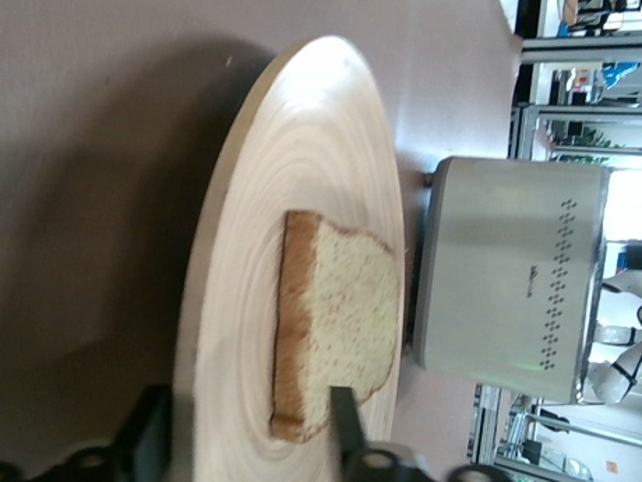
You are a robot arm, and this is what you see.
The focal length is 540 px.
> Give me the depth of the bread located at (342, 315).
303 mm
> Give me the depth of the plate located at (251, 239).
236 mm
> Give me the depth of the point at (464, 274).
570 mm
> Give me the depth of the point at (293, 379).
270 mm
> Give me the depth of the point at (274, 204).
254 mm
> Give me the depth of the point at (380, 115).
333 mm
